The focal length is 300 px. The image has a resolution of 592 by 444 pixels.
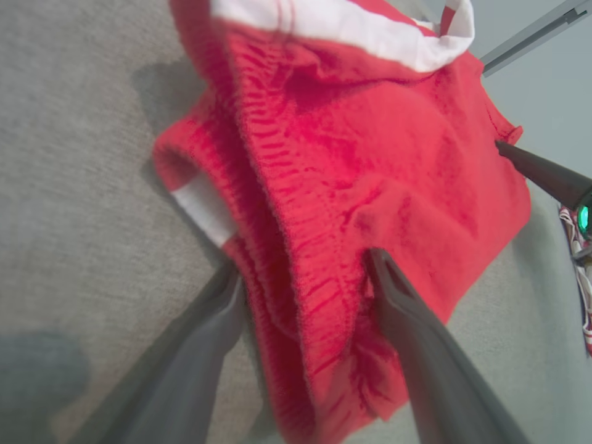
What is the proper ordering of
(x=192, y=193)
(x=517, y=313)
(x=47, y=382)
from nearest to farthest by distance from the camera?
(x=47, y=382)
(x=192, y=193)
(x=517, y=313)

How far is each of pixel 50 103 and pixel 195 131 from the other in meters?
0.035

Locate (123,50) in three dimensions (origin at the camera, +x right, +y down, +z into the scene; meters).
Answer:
(-0.050, -0.050, 0.092)

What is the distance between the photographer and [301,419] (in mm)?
93

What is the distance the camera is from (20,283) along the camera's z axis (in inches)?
2.62

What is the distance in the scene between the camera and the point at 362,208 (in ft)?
0.357

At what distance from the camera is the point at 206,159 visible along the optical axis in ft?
0.277

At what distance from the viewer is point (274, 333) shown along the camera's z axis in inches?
3.70

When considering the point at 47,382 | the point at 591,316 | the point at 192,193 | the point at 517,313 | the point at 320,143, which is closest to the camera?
the point at 47,382

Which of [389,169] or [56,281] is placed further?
[389,169]

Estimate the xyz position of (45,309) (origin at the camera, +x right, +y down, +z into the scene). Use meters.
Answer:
(-0.056, 0.019, 0.068)

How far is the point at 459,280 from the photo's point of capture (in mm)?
139

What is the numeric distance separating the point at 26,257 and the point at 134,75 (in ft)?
0.188

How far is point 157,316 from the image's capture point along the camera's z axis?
8.0 centimetres

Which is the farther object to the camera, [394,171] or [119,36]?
[394,171]

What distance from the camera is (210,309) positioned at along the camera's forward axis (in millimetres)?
77

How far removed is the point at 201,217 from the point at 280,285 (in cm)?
3.1

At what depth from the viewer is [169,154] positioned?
86mm

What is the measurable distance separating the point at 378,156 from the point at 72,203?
0.341ft

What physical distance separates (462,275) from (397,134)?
0.074 meters

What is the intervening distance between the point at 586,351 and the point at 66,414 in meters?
0.460

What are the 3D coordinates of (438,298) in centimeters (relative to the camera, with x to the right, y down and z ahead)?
(6.5, 3.5, 13.3)

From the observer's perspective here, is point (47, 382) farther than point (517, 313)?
No
